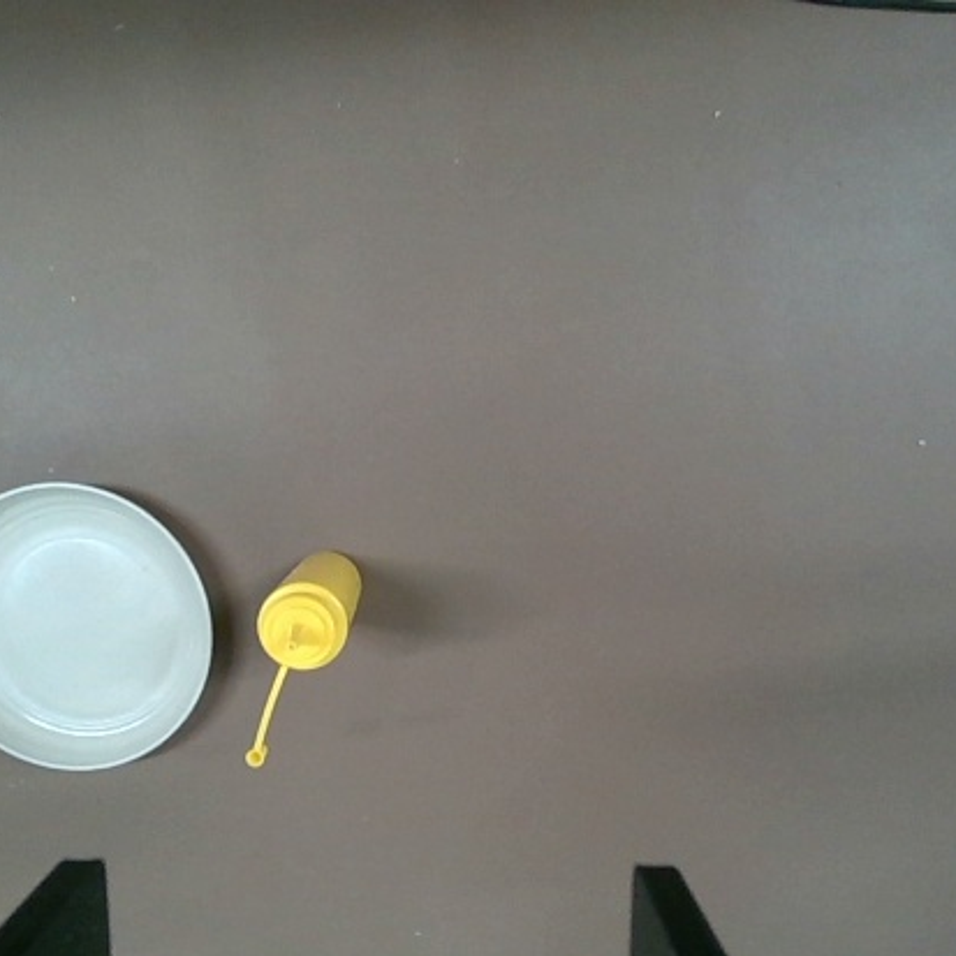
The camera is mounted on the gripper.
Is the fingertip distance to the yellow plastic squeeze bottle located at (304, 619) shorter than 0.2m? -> No.
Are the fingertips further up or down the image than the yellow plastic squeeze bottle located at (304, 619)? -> Down.
